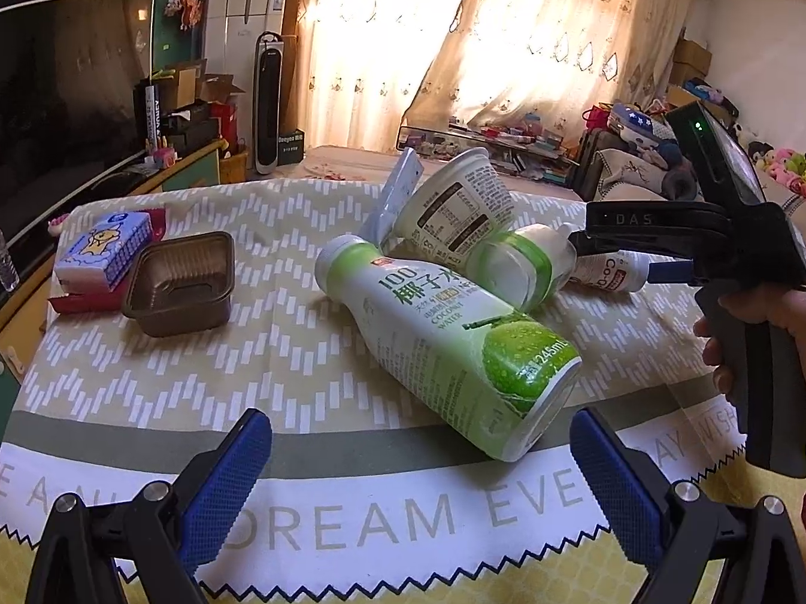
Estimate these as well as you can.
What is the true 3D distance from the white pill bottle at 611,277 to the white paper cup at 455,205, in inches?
5.5 inches.
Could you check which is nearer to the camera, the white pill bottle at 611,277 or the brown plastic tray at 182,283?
The brown plastic tray.
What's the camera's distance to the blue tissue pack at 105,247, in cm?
17.9 centimeters.
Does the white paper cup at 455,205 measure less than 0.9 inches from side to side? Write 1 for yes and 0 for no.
0
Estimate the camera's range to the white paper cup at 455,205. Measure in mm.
226 millimeters.
